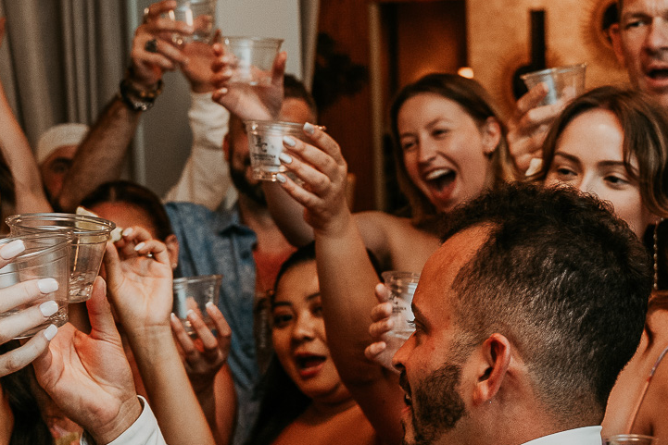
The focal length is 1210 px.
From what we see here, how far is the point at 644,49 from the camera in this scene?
3.20 metres

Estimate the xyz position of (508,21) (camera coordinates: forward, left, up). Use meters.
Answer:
(9.67, -1.40, 1.62)

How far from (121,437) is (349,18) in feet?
30.4

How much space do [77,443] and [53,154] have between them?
158cm

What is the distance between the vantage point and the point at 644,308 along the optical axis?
152cm

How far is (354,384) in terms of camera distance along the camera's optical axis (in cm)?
221

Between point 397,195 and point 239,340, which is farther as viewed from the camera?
point 397,195

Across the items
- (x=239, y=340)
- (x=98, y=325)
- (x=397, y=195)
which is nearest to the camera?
(x=98, y=325)

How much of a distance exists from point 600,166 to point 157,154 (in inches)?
69.4

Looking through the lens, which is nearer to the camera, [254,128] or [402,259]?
[254,128]

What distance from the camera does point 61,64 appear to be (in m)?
3.80

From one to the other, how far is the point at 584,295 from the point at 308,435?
1146 mm

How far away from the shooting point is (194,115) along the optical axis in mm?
3676

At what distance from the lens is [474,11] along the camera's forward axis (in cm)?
991

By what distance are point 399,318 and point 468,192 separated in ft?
4.11

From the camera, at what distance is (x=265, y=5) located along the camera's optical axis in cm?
373

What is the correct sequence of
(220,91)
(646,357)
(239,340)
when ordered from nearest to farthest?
(646,357) < (220,91) < (239,340)

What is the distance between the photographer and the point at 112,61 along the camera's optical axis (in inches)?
149

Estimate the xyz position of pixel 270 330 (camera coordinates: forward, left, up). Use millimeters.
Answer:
(2698, 142, -241)

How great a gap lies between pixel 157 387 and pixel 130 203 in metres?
1.10

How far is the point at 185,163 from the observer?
3.81 metres

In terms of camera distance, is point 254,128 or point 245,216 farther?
point 245,216

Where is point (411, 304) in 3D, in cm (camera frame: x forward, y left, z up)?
(173, -11, -12)
